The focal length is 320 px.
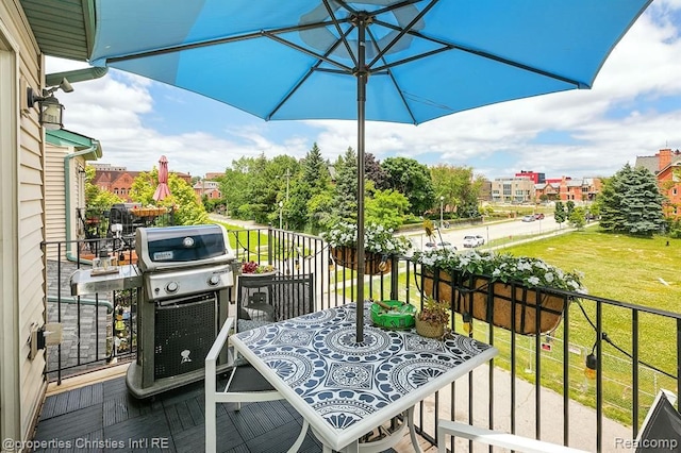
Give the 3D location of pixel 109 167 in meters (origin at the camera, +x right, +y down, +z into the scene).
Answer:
(-24.22, -6.18, 33.06)

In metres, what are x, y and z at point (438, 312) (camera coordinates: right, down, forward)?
(0.44, 0.39, 1.42)

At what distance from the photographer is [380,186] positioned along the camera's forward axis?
25141 mm

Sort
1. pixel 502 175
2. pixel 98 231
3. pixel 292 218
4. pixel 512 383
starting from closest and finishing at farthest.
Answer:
pixel 512 383
pixel 98 231
pixel 502 175
pixel 292 218

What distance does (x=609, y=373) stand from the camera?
11.0 meters

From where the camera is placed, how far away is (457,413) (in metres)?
4.88

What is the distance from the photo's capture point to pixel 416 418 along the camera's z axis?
330cm

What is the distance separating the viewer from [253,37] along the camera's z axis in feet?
4.71

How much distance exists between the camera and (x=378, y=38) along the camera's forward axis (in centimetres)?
165

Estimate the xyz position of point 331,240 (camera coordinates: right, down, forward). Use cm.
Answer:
(-6, 10, 215)

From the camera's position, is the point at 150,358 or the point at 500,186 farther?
the point at 500,186

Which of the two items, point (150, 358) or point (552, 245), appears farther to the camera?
point (552, 245)

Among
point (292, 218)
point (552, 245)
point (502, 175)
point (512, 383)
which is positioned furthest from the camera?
point (292, 218)

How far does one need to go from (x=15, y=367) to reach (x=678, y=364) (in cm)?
287

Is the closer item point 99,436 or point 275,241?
point 99,436

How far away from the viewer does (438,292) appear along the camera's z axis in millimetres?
1627

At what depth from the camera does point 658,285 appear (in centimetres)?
1619

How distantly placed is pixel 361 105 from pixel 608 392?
485 inches

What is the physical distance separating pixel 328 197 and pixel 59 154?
18.8m

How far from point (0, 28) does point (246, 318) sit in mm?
2270

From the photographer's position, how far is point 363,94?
52.7 inches

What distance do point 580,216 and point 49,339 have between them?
725 inches

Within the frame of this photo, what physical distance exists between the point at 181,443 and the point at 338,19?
2342 mm
